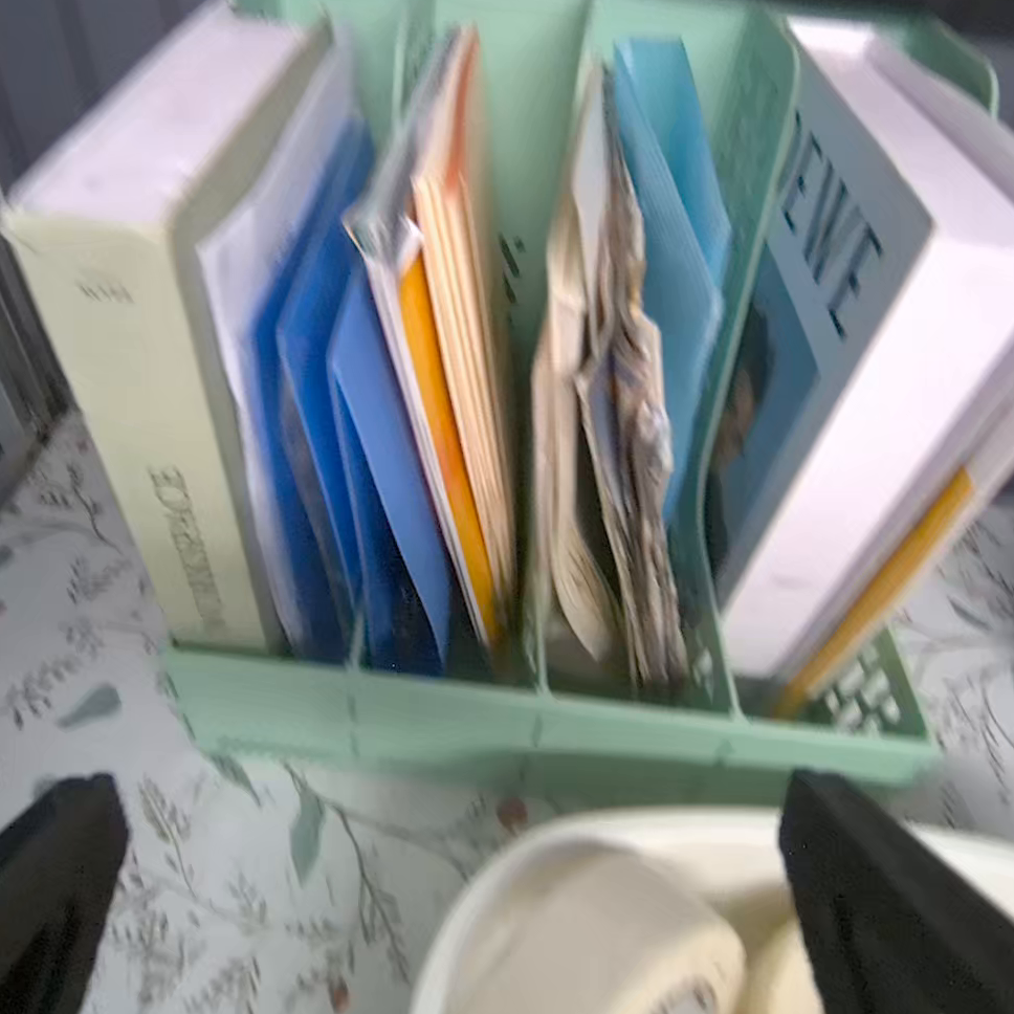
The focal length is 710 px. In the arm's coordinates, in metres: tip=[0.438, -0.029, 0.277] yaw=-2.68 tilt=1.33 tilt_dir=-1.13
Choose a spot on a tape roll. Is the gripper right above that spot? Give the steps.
Tape roll: pixel (621, 954)
Spot straight below the gripper: below the image
Offset right in the image: about 0.067 m
Offset up in the image: about 0.026 m
Image right, in the arm's axes = (cos(yaw), sin(yaw)) = (cos(-2.68), sin(-2.68)) = (-0.895, -0.445)
Image up, in the arm's axes = (-sin(yaw), cos(yaw)) = (0.445, -0.895)
Move = offset right * image right + offset up * image up = 0.067 * (-0.895, -0.445) + 0.026 * (0.445, -0.895) = (-0.048, -0.053) m
Target = tip + move = (0.438, -0.029) + (-0.048, -0.053) = (0.390, -0.082) m
Length of the move = sqrt((-0.048)^2 + (-0.053)^2) = 0.072 m
Lined up (within 0.02 m)? 0.072 >= 0.02, so no
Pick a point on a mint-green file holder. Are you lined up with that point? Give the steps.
Mint-green file holder: pixel (530, 732)
Spot straight below the gripper: below the image
Offset right in the image: about 0.049 m
Offset up in the image: about 0.106 m
Image right, in the arm's axes = (cos(yaw), sin(yaw)) = (cos(-2.68), sin(-2.68)) = (-0.895, -0.445)
Image up, in the arm's axes = (-sin(yaw), cos(yaw)) = (0.445, -0.895)
Move = offset right * image right + offset up * image up = 0.049 * (-0.895, -0.445) + 0.106 * (0.445, -0.895) = (0.003, -0.117) m
Target = tip + move = (0.438, -0.029) + (0.003, -0.117) = (0.441, -0.146) m
Length of the move = sqrt(0.003^2 + (-0.117)^2) = 0.117 m
Lined up (within 0.02 m)? 0.117 >= 0.02, so no
